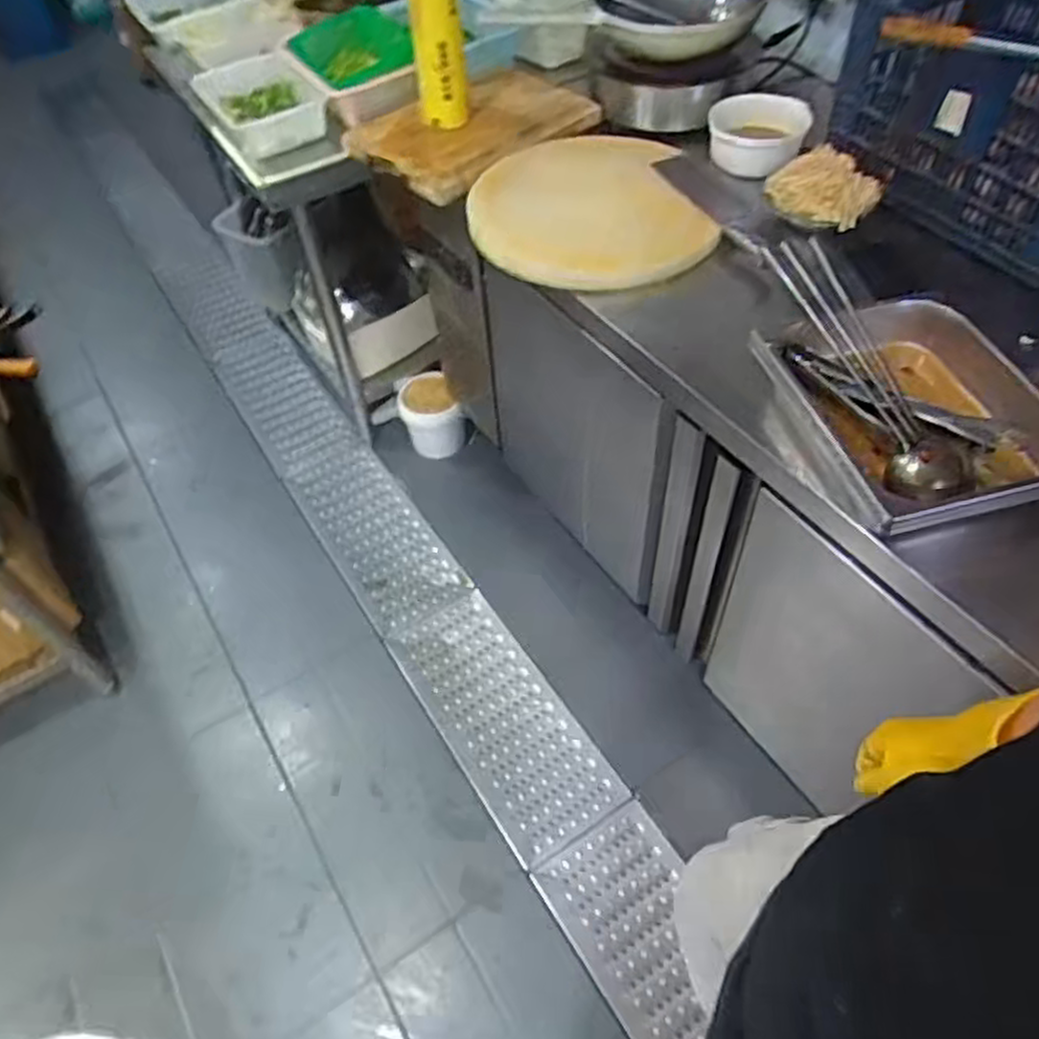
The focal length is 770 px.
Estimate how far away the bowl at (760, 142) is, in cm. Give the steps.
Edge pixels: (707, 122), (813, 122)
Physical size ≈ 17.5 cm
Size in the image = 813 − 707 = 106 px
Distance from the camera = focal length × physical size / size in the image = 770 × 17.5 / 106 = 127.1 cm
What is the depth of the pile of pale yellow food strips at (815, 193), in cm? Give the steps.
Edge pixels: (788, 162), (854, 227)
Physical size ≈ 13.9 cm
Size in the image = √((854 − 788)² + (227 − 162)²) = 93 px
Distance from the camera = focal length × physical size / size in the image = 770 × 13.9 / 93 = 115.1 cm
